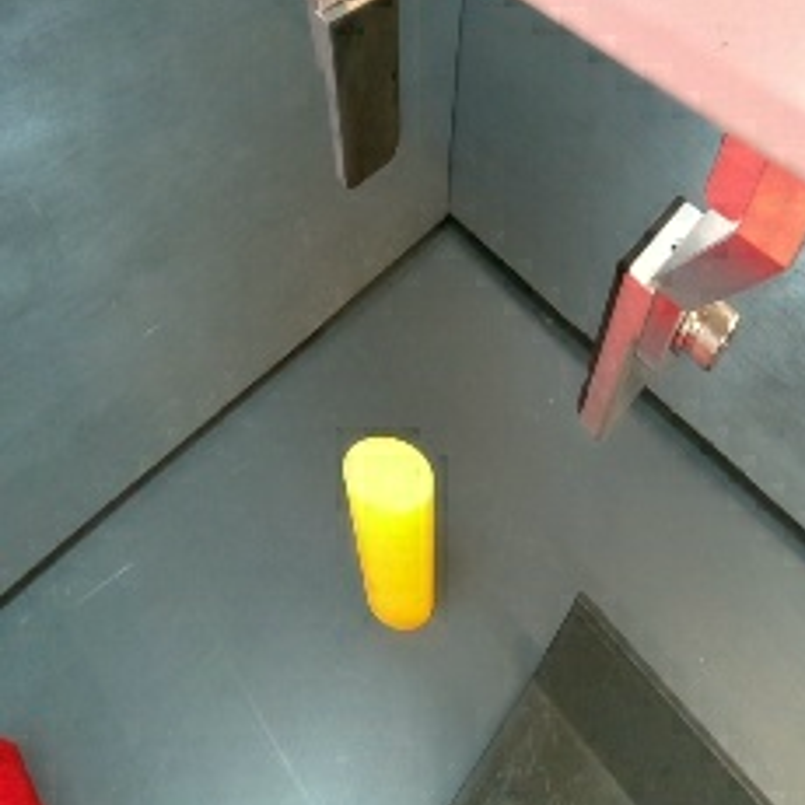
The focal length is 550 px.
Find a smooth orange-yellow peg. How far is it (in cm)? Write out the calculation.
Location: (390, 484)
Edge pixels: (355, 533), (432, 533)
Size in the image = 432 - 355 = 77 px
Actual size ≈ 3.1 cm
Depth = focal length × actual size / size in the image = 550 × 3.1 / 77 = 22.1 cm
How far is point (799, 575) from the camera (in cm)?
29.1
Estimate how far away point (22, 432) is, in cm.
27.9
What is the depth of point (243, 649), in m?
0.27
